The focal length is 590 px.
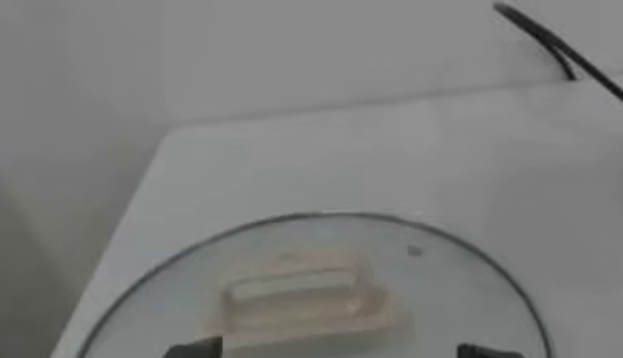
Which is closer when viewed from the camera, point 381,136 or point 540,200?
point 540,200

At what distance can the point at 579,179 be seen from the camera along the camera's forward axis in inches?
18.59

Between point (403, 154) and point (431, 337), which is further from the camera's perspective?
point (403, 154)

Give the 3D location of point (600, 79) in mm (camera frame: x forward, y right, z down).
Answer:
(505, 248, -85)

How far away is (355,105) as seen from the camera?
64.9 cm

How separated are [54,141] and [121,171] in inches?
3.21

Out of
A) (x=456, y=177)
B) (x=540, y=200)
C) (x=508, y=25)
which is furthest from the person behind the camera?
(x=508, y=25)

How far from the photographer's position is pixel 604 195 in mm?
449

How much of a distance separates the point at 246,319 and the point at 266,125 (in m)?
0.349

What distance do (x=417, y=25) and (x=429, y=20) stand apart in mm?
13

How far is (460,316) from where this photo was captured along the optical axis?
353mm

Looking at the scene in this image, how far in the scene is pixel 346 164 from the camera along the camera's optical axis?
0.539m

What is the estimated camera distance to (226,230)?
46.1 cm

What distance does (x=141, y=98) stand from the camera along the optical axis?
0.648 m

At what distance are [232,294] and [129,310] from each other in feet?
0.388

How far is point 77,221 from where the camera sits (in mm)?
726

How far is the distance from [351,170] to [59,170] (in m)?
0.370

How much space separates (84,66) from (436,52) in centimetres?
37.4

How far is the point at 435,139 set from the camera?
559 mm

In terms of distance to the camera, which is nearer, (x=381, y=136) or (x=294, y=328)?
(x=294, y=328)

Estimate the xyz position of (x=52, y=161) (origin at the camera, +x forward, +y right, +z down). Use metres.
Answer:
(0.684, -0.303, -0.020)

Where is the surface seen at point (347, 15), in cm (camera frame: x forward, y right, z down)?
(60.6, 3.7, -16.6)

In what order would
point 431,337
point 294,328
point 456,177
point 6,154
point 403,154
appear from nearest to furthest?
point 294,328, point 431,337, point 456,177, point 403,154, point 6,154
